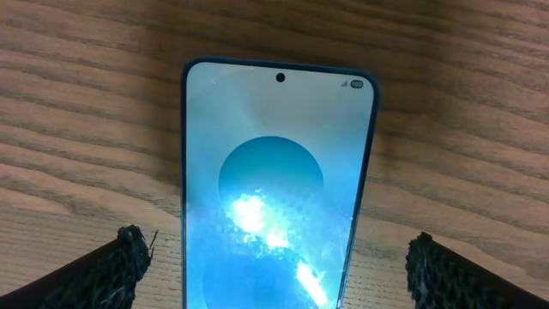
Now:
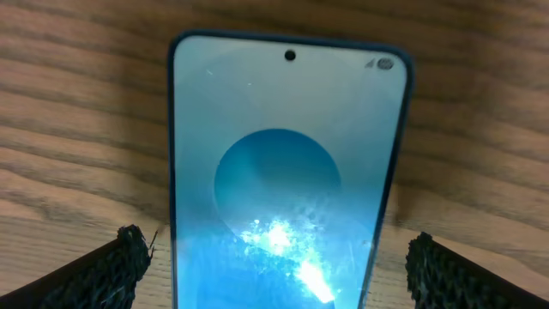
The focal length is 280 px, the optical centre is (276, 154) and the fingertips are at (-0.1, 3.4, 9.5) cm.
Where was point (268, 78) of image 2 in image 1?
[263, 96]
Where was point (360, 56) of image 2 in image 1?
[336, 78]
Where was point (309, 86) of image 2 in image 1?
[296, 102]
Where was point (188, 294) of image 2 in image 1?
[195, 277]
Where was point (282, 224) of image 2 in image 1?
[276, 215]
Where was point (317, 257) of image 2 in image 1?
[305, 243]
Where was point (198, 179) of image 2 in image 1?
[206, 178]
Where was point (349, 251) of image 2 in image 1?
[331, 238]
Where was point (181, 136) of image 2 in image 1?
[191, 142]
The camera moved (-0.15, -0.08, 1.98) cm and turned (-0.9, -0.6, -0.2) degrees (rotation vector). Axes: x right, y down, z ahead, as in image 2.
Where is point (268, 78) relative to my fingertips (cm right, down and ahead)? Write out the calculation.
Match in image 1: (263, 96)
Lens distortion: small
Corrected for the turn = (263, 96) rotated by (0.9, 0.6, 0.2) degrees = (266, 91)
Parallax in y = 91 - 78 = 13 px
Pixels from centre = 91 - 154 = -63 px
Depth = (focal length * move down - pixels from centre * move ahead) / parallax = (280 * (-0.08) - (-63) * 1.98) / 13 = (-22.4 - (-124.74)) / 13 = 102.34 / 13 = 7.9 cm
Right of the camera = (x - centre x) * depth / focal length = (268 - 276) * 7.9 / 280 = -0.2 cm
Down from the camera = (y - centre y) * depth / focal length = (78 - 154) * 7.9 / 280 = -2.1 cm
Offset = (right, down, depth) - fingertips = (-0.2, -2.1, 7.9) - (-0.1, 3.4, 9.5) = (-0.1, -5.5, -1.6) cm
Would the fingertips close on that exact spot? no
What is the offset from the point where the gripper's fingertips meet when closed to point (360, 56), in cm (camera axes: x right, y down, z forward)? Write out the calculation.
Match in image 1: (336, 78)
Lens distortion: small
Corrected for the turn = (336, 78) rotated by (0.9, 0.6, 0.2) degrees = (340, 73)
Parallax in x = 340 - 360 = -20 px
Pixels from centre = 340 - 276 = 64 px
Depth = (focal length * move right - pixels from centre * move ahead) / parallax = (280 * (-0.15) - 64 * 1.98) / (-20) = (-42 - 126.72) / (-20) = -168.72 / (-20) = 8.4 cm
Right of the camera = (x - centre x) * depth / focal length = (360 - 276) * 8.4 / 280 = 2.5 cm
Down from the camera = (y - centre y) * depth / focal length = (56 - 154) * 8.4 / 280 = -2.9 cm
Offset = (right, down, depth) - fingertips = (2.5, -2.9, 8.4) - (-0.1, 3.4, 9.5) = (2.6, -6.3, -1.1) cm
Would the fingertips close on that exact spot? no
